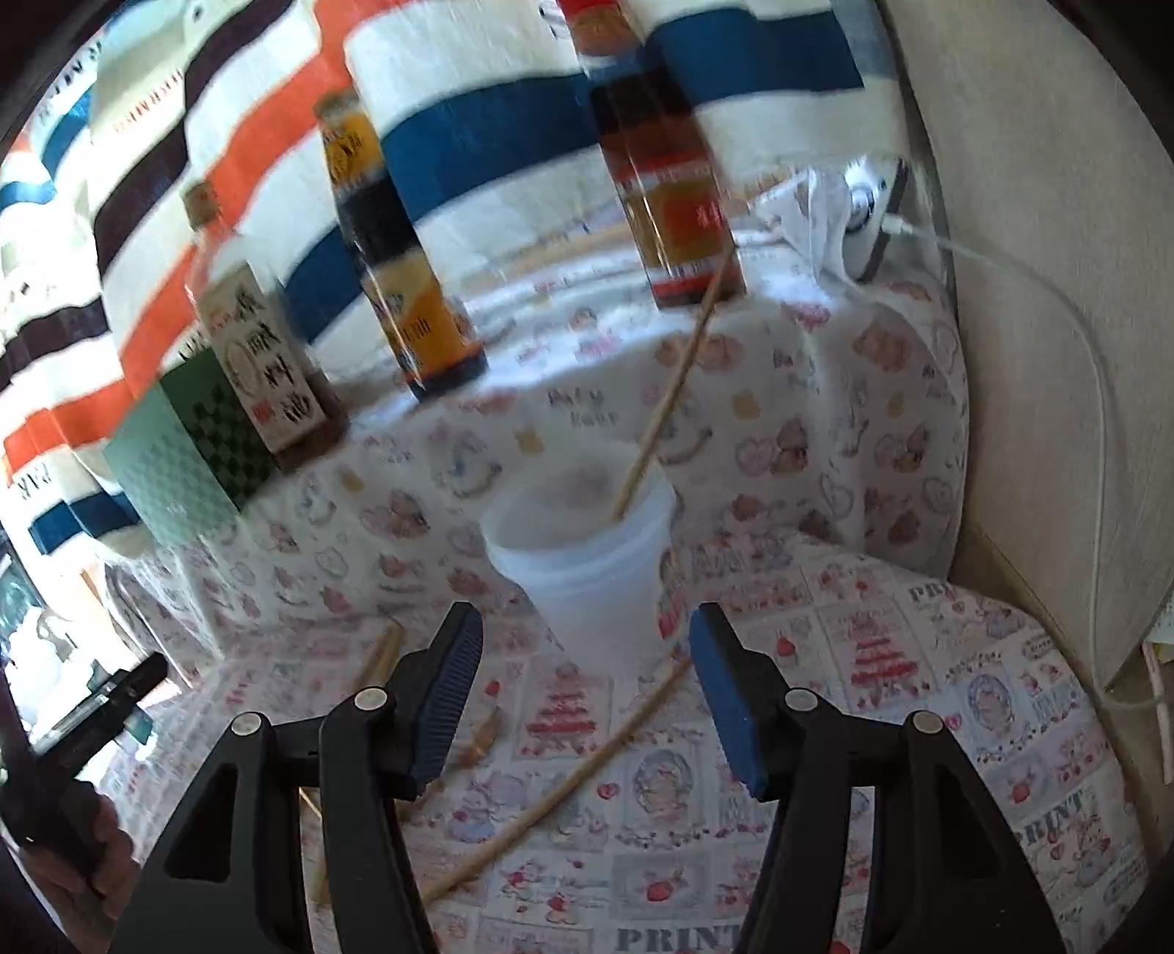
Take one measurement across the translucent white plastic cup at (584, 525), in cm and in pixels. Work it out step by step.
Actual span: about 12.8 cm
Edges: (535, 465), (673, 633)
Apparent span = sqrt((673 - 535)^2 + (633 - 465)^2) = 217 px
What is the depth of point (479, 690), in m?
0.259
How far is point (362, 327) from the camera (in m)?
0.307
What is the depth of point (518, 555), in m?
0.192
